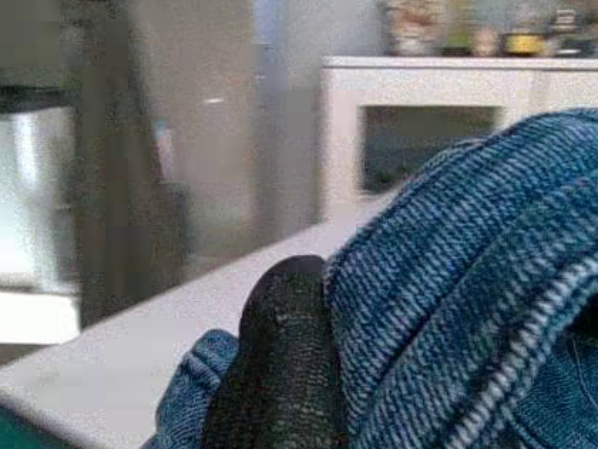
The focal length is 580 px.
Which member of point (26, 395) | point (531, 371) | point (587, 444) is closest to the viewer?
point (531, 371)

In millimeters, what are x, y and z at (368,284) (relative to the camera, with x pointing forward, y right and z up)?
(68, 8, -7)

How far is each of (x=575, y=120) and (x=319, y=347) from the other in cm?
4.1

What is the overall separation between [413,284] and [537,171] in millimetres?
19

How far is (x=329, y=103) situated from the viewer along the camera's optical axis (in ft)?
3.21

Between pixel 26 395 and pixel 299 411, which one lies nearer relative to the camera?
pixel 299 411

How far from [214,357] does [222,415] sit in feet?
0.11

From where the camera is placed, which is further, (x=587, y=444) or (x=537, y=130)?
(x=587, y=444)

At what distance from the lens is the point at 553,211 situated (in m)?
0.06

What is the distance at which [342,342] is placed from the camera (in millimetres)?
67

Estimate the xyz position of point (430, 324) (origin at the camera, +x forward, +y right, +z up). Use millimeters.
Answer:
(61, 14, -11)

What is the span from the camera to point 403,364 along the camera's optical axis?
60mm

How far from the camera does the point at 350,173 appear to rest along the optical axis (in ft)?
3.29

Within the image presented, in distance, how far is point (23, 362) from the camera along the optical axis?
368mm

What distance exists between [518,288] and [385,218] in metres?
0.02

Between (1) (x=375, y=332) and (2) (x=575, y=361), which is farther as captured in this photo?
(2) (x=575, y=361)

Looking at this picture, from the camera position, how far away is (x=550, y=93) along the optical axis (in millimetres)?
962

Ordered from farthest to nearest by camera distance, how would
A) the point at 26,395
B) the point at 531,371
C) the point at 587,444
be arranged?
the point at 26,395 → the point at 587,444 → the point at 531,371

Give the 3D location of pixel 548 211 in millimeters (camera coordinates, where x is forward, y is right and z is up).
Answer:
(61, 26, 1)

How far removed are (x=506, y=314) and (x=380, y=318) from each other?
0.01 m

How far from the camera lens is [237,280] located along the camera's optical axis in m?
0.51

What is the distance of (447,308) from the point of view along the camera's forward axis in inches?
2.40

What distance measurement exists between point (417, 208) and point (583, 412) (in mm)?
66
